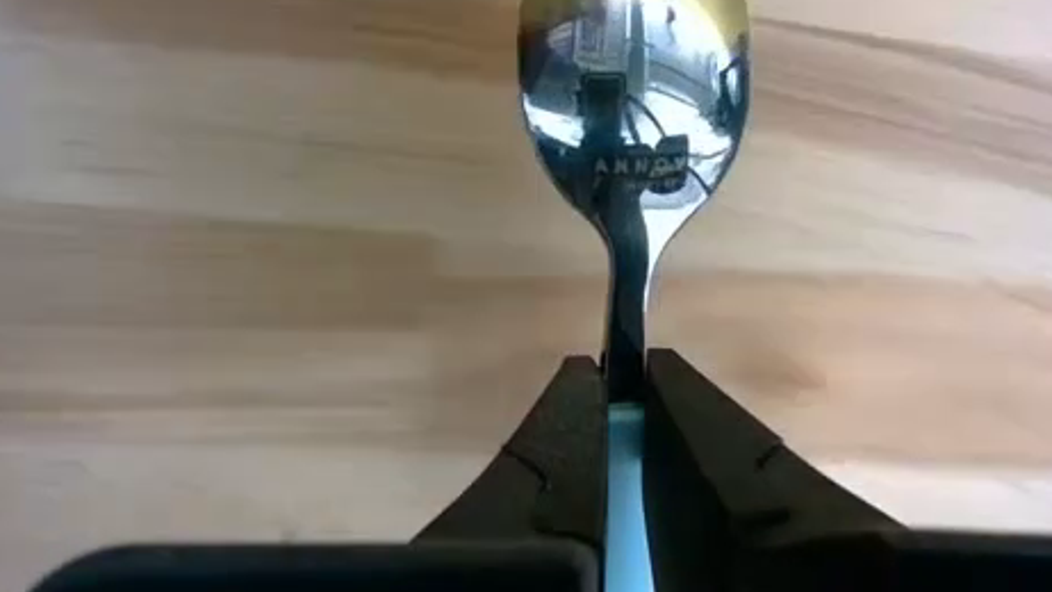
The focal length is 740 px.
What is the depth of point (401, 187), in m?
0.126
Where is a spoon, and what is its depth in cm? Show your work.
Pixel: (634, 5)
Edges: (531, 135), (738, 135)
Span in pixels = 738 - 531 = 207 px
True span ≈ 2.8 cm
Depth = focal length · true span / span in pixels = 740 · 2.8 / 207 = 10.0 cm
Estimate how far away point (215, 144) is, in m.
0.120
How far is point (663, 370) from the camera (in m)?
0.097
